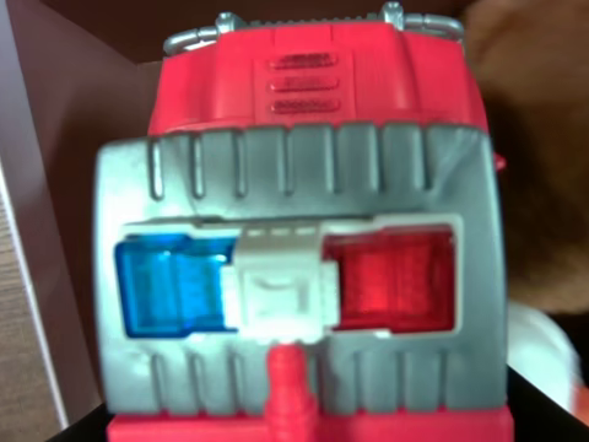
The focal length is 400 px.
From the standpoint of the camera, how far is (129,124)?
0.509ft

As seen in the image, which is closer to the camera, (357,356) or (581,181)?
(357,356)

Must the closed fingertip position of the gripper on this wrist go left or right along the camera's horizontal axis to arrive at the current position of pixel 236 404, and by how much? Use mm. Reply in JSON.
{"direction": "left", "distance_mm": 17}

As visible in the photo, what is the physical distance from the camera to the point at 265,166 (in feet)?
0.187

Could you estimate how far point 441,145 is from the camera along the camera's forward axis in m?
0.054

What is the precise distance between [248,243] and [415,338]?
0.027 m

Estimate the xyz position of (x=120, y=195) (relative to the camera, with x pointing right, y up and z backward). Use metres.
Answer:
(-0.024, 0.004, -0.059)

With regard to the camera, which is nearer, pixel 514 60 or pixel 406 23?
pixel 406 23

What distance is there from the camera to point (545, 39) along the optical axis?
0.098 metres

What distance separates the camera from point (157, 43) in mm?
151

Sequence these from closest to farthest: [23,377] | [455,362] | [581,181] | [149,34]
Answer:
[455,362] → [581,181] → [149,34] → [23,377]

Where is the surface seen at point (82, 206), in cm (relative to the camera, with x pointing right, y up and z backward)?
(-5.8, 0.4, -11.6)

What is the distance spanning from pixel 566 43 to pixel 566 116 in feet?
0.059

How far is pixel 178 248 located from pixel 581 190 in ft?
0.331

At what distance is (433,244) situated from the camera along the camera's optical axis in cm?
5.4

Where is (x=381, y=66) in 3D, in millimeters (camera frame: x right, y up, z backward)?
(14, 24, -61)

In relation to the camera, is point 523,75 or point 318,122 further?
point 523,75

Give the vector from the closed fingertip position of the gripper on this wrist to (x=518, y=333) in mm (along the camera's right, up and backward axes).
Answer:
(60, -1, -21)

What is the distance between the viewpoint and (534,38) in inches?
3.93

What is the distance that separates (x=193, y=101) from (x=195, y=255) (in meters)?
0.027

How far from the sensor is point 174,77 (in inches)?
2.76

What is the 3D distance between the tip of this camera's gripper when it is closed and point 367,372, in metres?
0.041

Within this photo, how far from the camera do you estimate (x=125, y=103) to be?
0.510ft

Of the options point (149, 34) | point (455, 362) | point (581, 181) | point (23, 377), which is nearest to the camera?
point (455, 362)

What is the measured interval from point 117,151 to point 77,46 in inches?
3.57

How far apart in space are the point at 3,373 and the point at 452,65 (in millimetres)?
221

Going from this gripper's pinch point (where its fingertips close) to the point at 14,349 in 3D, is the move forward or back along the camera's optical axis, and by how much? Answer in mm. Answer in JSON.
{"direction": "forward", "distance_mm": 94}
